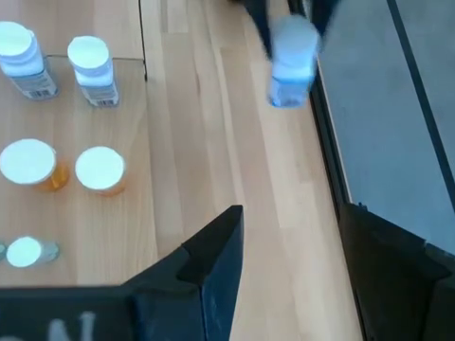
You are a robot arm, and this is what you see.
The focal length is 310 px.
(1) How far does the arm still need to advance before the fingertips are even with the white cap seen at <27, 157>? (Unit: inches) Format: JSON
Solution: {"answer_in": 7.1}
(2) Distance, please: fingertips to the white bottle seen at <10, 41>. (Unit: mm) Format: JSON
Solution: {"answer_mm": 349}
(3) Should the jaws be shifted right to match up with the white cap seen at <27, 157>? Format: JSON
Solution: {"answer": false}
